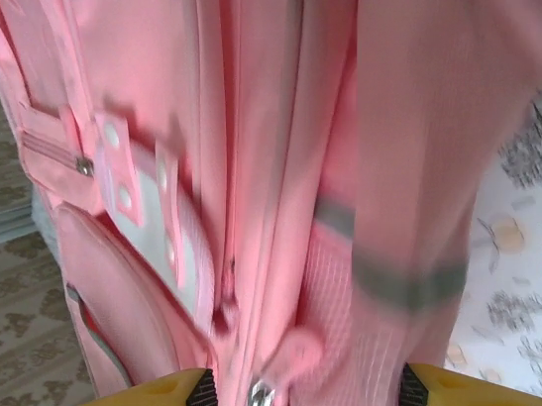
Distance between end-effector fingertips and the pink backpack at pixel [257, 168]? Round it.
7cm

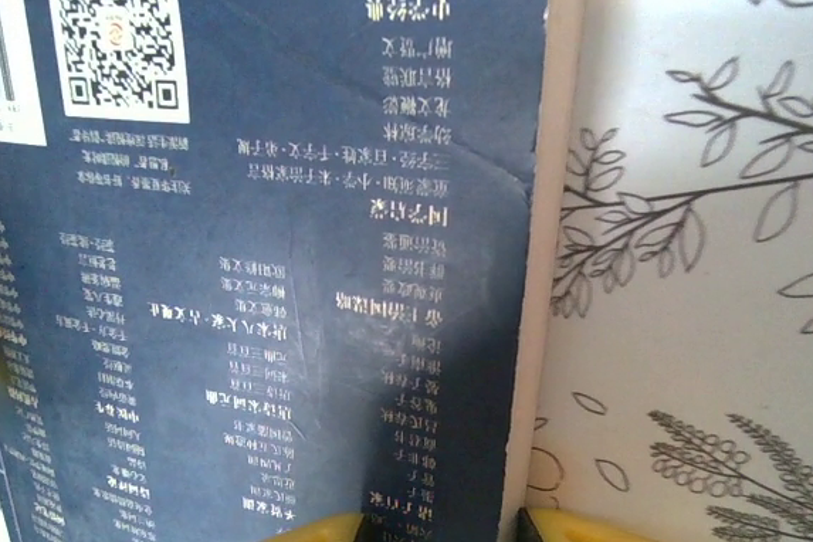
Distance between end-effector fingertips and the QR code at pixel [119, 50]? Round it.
9cm

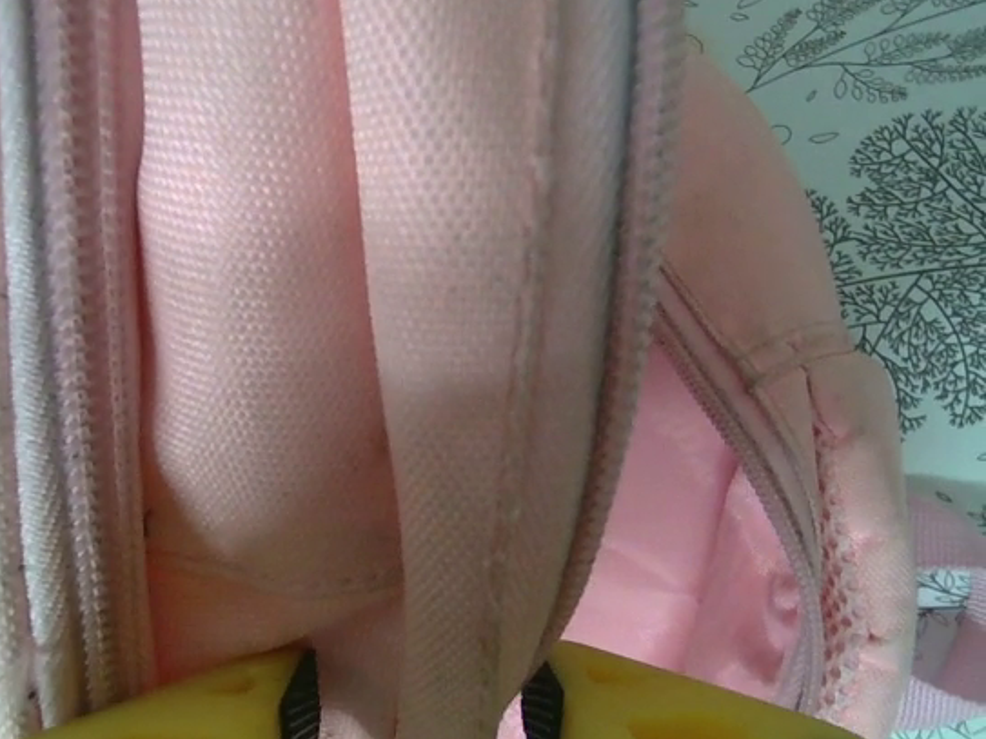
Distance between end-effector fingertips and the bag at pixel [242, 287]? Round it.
6cm

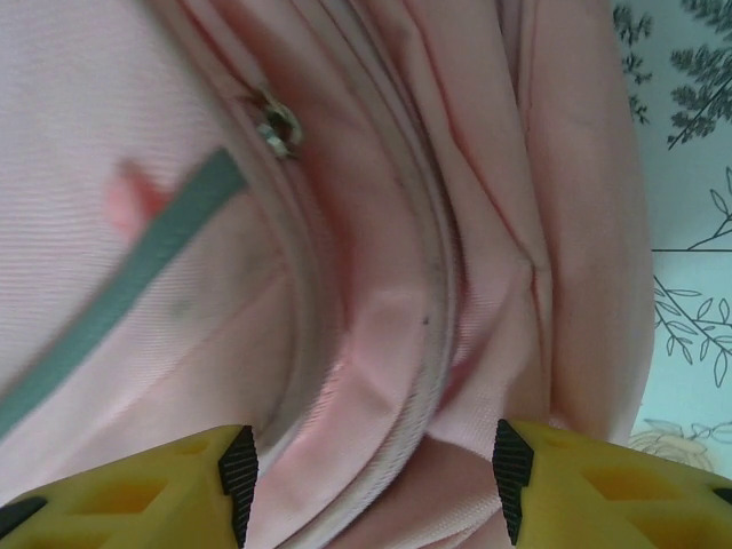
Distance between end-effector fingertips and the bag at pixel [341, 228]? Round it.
5cm

